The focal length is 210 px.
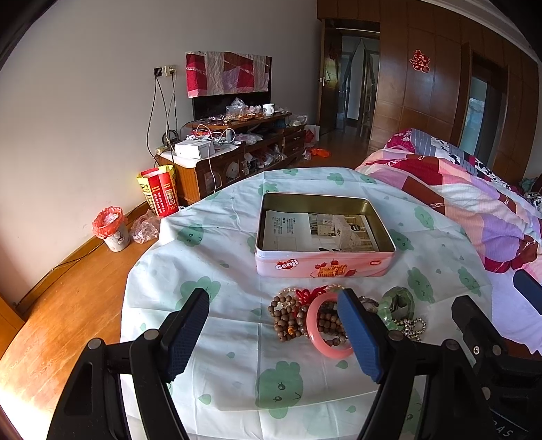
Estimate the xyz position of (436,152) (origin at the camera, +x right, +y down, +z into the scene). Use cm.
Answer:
(104.2, -45.1, 100.4)

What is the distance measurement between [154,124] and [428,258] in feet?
5.27

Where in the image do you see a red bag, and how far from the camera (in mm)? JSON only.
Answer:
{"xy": [159, 194], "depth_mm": 1259}

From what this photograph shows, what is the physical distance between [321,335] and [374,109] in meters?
3.29

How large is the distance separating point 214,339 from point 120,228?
1.23 metres

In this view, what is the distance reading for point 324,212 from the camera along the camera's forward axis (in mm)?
400

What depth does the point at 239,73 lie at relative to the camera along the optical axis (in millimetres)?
1437

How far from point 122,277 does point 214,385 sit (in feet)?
3.77

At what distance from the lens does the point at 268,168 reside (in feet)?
5.97

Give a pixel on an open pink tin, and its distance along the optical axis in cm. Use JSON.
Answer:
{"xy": [321, 269], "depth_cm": 27.2}

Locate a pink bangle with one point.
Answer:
(313,323)

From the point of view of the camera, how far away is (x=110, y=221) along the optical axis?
1.03 metres

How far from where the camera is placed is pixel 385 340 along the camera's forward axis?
0.211ft

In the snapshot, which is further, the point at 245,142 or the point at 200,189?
the point at 245,142

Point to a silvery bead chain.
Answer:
(413, 327)

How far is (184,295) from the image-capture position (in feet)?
0.77

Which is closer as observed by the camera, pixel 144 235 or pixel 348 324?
pixel 348 324

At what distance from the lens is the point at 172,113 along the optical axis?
4.269ft

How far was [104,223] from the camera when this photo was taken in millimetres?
1033

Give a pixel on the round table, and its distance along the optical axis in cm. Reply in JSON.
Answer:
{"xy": [235, 320], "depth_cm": 21.8}

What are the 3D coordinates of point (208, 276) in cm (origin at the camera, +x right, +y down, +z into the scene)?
(-8.2, 7.2, 26.4)

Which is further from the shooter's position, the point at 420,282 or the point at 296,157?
the point at 296,157

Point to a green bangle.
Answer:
[397,304]
